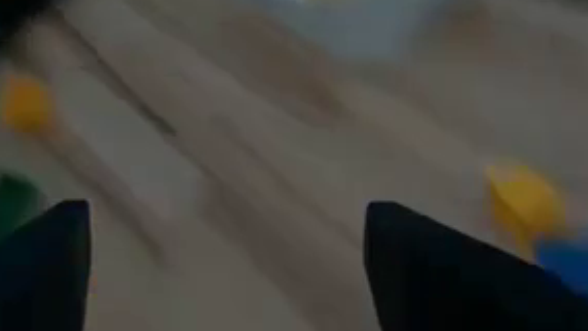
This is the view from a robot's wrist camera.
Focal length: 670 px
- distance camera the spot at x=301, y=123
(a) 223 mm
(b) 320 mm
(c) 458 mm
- (c) 458 mm
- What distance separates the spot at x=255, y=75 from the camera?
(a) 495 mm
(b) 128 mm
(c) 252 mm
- (a) 495 mm
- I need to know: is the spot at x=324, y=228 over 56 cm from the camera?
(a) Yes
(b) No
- (b) No
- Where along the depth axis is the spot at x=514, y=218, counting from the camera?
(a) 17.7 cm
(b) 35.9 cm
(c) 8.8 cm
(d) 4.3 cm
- (b) 35.9 cm
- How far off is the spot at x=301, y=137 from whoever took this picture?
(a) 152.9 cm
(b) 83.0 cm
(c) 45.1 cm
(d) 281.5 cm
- (c) 45.1 cm
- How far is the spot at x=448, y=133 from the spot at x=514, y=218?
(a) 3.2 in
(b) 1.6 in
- (a) 3.2 in
